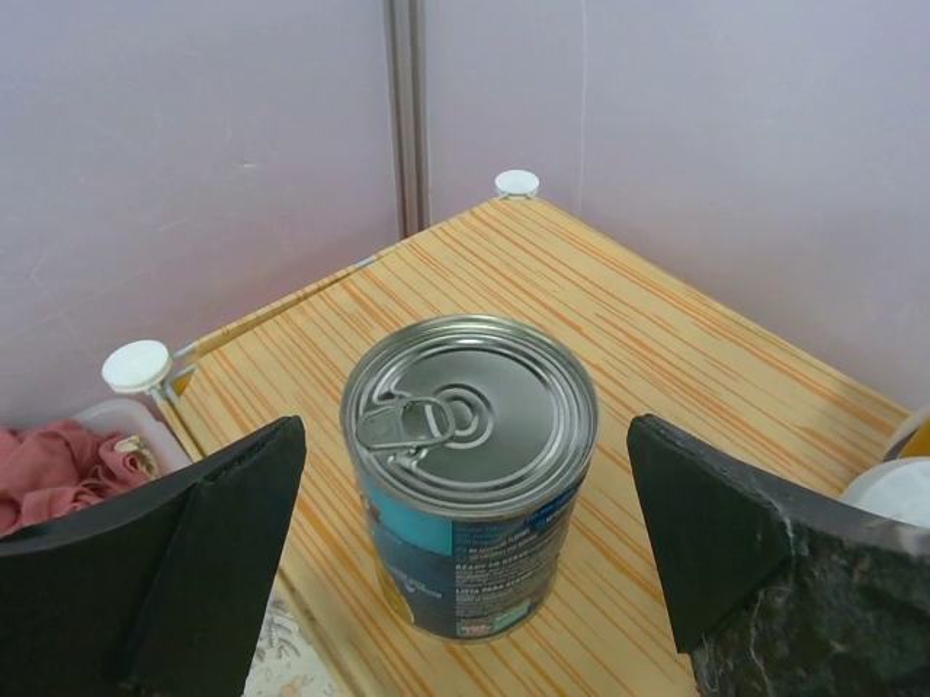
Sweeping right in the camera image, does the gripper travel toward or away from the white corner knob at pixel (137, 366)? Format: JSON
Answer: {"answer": "away from"}
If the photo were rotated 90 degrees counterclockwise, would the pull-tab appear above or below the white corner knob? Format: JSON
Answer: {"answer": "above"}
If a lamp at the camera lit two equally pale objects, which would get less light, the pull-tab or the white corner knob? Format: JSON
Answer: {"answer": "the white corner knob"}
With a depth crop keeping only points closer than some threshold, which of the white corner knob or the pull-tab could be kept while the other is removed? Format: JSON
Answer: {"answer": "the pull-tab"}
